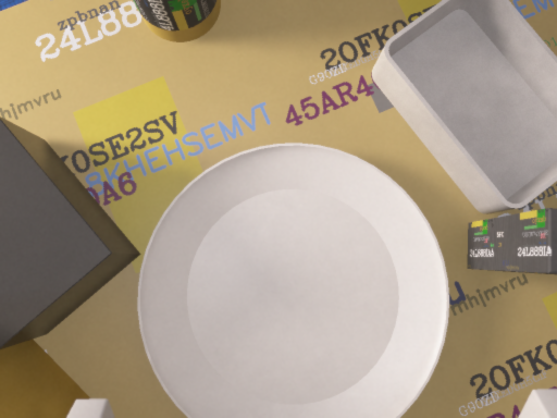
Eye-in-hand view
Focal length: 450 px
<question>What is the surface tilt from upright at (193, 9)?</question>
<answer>0°</answer>
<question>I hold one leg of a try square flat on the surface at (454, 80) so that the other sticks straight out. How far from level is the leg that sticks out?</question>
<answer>90°</answer>
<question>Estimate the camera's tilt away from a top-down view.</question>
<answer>6°</answer>
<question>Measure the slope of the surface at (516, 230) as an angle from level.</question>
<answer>90°</answer>
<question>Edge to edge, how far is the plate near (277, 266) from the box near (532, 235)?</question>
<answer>0.018 m</answer>
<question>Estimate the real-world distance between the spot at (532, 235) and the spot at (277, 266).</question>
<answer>0.137 m</answer>
